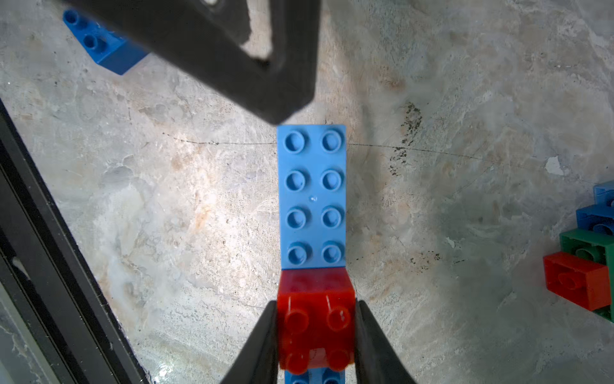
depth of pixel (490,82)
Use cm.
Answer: 18.1 centimeters
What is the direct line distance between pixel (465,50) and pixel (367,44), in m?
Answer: 0.083 meters
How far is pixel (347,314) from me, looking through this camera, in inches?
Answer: 3.3 inches
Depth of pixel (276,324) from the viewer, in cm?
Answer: 8.5 centimeters
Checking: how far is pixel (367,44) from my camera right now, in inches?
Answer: 6.7 inches
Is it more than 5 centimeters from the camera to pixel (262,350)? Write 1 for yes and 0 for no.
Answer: 1
